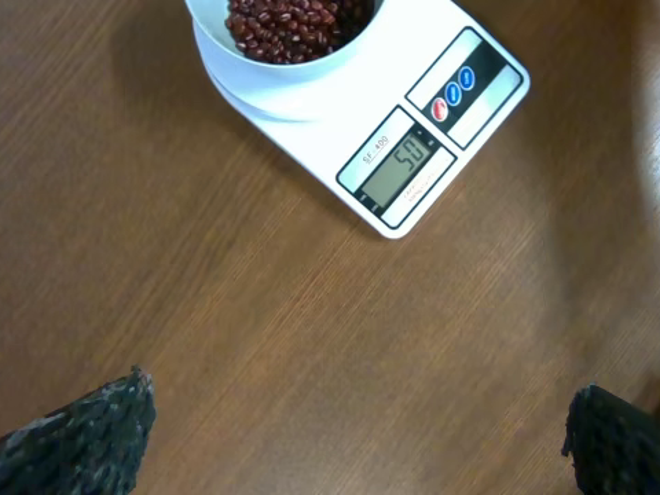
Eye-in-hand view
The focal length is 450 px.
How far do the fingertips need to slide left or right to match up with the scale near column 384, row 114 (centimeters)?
1.1 to the right
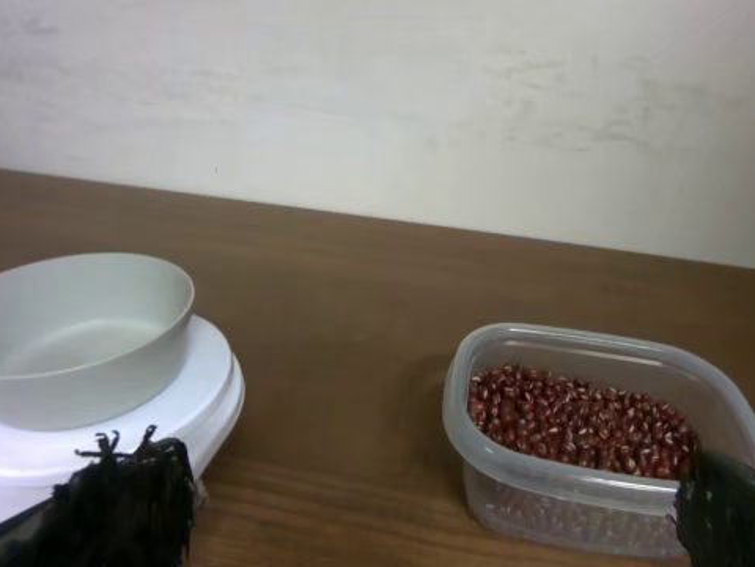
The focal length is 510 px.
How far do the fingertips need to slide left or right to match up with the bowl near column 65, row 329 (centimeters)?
23.6 to the left
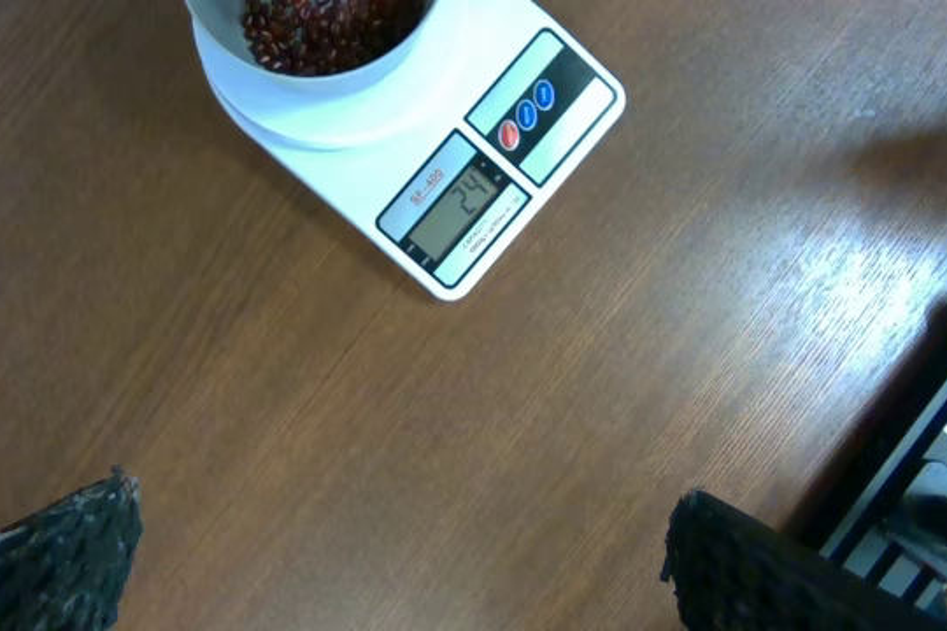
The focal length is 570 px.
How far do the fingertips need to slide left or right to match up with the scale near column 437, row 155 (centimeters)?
1.3 to the right
